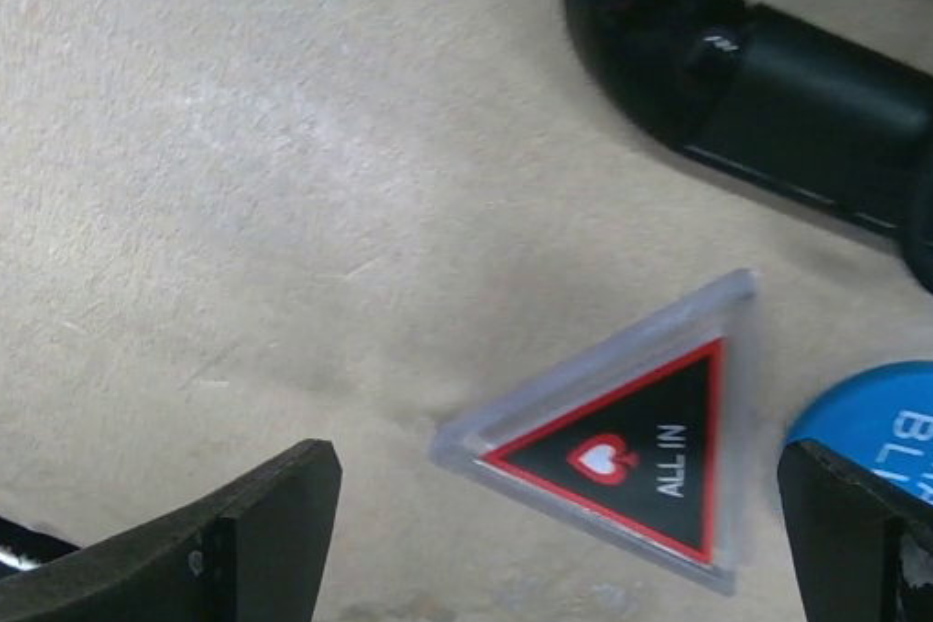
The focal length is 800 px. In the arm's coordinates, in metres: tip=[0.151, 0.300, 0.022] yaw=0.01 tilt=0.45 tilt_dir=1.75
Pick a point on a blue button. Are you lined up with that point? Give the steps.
Blue button: pixel (915, 417)
Going straight down, the gripper lands at: (561, 437)
Gap right in the picture ≈ 0.068 m
Gap up in the picture ≈ 0.005 m
Picture right, in the arm's axes = (cos(yaw), sin(yaw)) = (cos(0.01), sin(0.01)) = (1.000, 0.010)
Picture up, in the arm's axes = (-sin(yaw), cos(yaw)) = (-0.010, 1.000)
Move = gap right × picture right + gap up × picture up = 0.068 × (1.000, 0.010) + 0.005 × (-0.010, 1.000) = (0.068, 0.006) m
Target = tip + move = (0.151, 0.300) + (0.068, 0.006) = (0.219, 0.306) m
Length of the move = √(0.068² + 0.006²) = 0.068 m
Lined up (within 0.02 m)? 0.068 ≥ 0.02, so no
